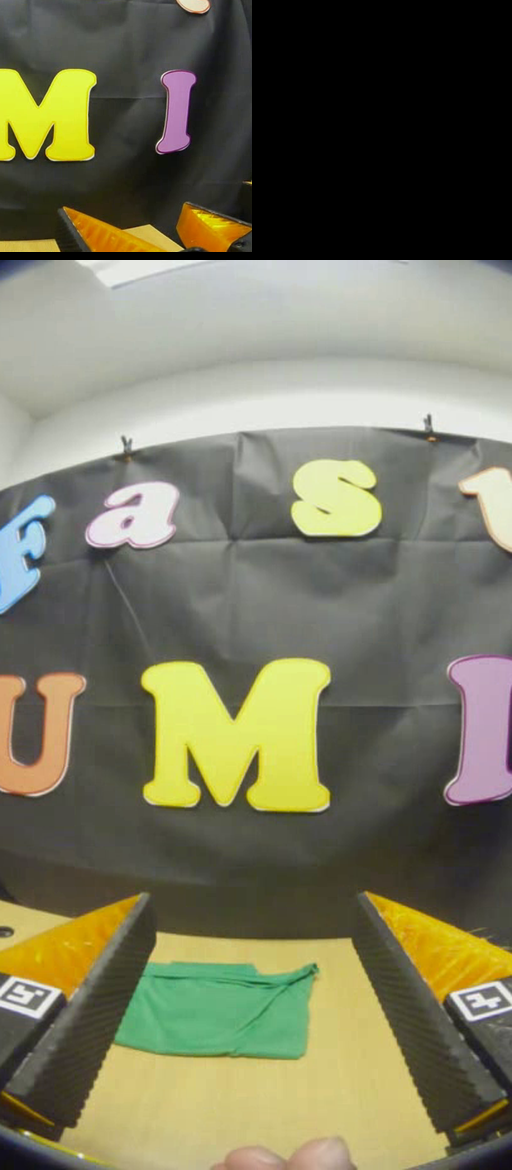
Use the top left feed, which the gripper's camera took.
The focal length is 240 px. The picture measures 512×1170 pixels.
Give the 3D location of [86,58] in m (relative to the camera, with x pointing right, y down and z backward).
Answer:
(-0.106, -0.222, -0.664)

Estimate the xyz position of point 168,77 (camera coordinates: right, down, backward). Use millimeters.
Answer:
(157, -175, -800)

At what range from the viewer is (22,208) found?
615mm

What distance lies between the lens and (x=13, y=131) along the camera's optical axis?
0.572 m

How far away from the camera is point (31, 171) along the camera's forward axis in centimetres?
61.4

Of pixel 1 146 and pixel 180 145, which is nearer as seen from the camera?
pixel 1 146

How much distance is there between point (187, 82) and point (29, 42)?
0.562m

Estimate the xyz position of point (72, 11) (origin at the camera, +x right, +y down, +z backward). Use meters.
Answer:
(-0.130, -0.392, -0.629)

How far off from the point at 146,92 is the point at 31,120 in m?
0.395

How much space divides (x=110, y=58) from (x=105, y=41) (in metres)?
0.064

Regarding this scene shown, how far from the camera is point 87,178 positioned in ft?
2.327

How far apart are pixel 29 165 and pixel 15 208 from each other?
16.0 cm

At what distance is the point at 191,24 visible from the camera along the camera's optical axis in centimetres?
83.7

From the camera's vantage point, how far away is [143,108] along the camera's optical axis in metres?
0.781

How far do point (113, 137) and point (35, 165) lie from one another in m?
0.256

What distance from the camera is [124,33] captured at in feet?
2.396

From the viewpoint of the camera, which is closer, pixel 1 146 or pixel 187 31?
pixel 1 146

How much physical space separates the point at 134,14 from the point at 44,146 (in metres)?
0.580

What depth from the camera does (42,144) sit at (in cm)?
62.1

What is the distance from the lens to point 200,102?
82.3 cm
